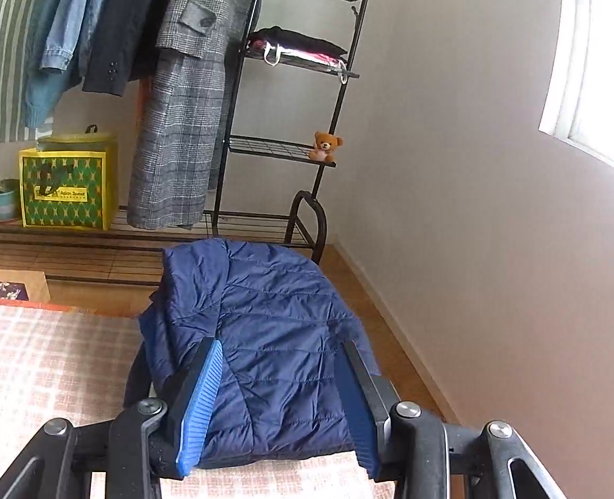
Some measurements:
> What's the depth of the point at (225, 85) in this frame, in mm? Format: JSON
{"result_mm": 851}
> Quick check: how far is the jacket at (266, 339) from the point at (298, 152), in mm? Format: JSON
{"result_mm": 793}
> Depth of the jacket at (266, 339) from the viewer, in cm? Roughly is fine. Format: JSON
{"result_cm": 39}
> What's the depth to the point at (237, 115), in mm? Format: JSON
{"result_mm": 1251}
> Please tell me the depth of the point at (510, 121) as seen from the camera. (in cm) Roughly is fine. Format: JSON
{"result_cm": 77}
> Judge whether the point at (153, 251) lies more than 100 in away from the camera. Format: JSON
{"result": false}
